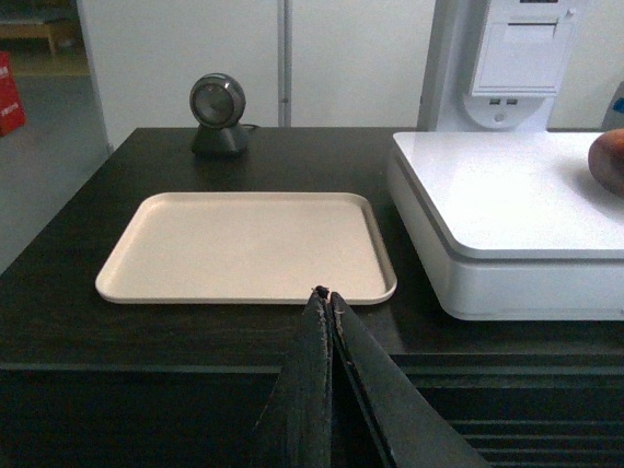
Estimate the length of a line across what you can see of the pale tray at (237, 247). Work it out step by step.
Actual size ≈ 30.0 cm
Opposite edges: (115, 247), (385, 249)
Apparent size = sqrt((385 - 115)^2 + (249 - 247)^2) = 270 px
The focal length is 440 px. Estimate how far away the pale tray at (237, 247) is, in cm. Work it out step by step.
Depth = focal length * actual size / apparent size = 440 * 30.0 / 270 = 48.9 cm
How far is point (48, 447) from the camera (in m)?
0.426
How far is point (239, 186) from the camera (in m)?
0.648
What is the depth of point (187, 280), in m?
0.455
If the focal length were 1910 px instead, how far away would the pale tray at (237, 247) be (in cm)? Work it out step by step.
Depth = focal length * actual size / apparent size = 1910 * 30.0 / 270 = 212.2 cm
